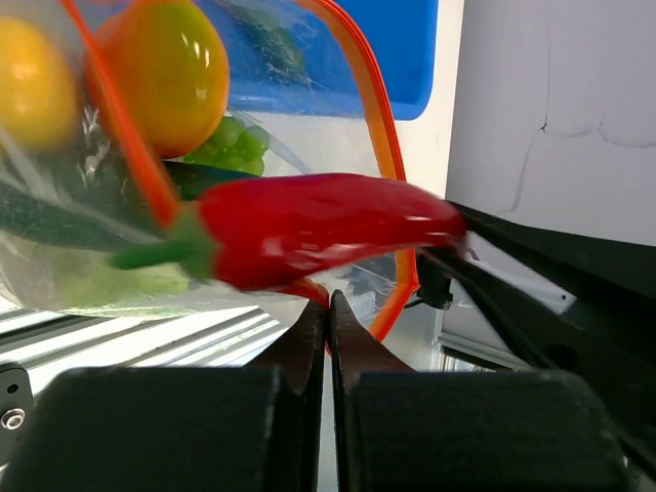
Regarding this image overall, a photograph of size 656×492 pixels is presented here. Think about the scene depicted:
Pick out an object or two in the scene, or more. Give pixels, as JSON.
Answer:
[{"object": "red chili", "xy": [308, 231]}, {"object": "zipper", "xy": [390, 154]}]

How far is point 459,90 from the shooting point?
84.9cm

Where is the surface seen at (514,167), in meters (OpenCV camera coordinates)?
(0.378, -0.158, 0.815)

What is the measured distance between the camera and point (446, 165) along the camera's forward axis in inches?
32.43

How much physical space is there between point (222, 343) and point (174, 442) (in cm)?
41.3

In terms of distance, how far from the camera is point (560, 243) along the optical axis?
0.15 meters

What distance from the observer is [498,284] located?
0.16m

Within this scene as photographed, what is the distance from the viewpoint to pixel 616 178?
2.341ft

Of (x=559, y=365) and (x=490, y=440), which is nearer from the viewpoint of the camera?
(x=490, y=440)

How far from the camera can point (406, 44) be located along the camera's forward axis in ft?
1.40

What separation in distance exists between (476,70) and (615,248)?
792mm

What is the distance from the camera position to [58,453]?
1.14 inches

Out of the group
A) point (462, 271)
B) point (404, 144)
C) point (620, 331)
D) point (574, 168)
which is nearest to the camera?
point (620, 331)

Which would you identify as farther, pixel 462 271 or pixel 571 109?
pixel 571 109

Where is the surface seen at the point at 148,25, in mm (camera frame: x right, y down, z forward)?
(-67, -81, 147)

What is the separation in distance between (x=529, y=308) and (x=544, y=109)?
75.4 cm

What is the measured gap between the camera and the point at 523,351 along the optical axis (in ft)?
0.51

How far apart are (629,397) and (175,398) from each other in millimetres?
140
